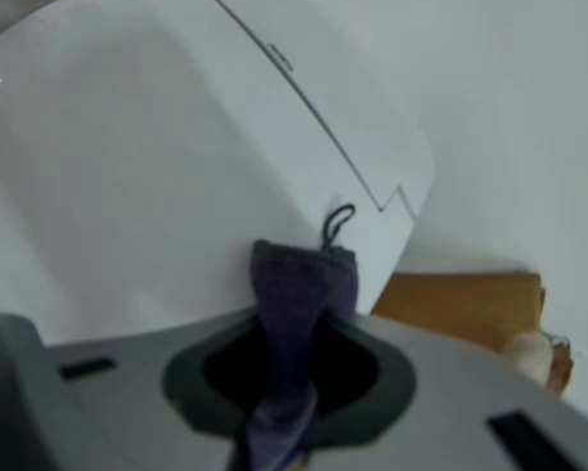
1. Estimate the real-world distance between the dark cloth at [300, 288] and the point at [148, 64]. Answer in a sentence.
Between the dark cloth at [300, 288] and the point at [148, 64], the distance is 16.7 centimeters.
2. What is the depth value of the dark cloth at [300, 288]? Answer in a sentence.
The picture puts the dark cloth at [300, 288] at a depth of 9.8 centimeters.
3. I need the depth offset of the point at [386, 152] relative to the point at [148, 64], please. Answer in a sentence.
From the camera, the point at [386, 152] is more distant than the point at [148, 64] by 10.7 centimeters.
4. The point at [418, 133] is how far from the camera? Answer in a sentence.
From where the picture was taken, the point at [418, 133] is about 23.1 centimeters away.
